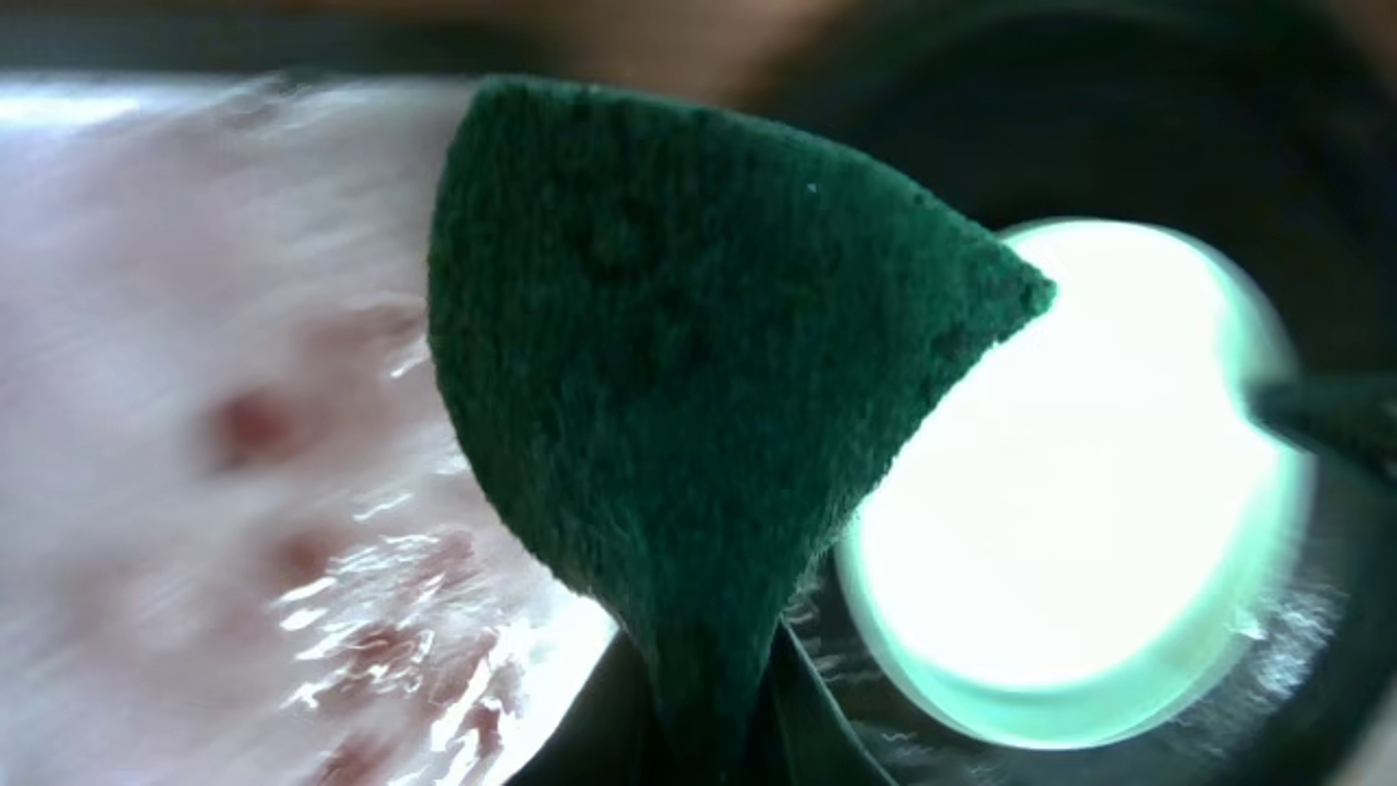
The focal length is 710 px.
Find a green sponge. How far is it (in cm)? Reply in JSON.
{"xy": [679, 372], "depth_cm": 7.4}
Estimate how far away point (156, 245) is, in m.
0.181
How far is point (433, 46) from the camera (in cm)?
19.5
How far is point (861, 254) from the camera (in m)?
0.074
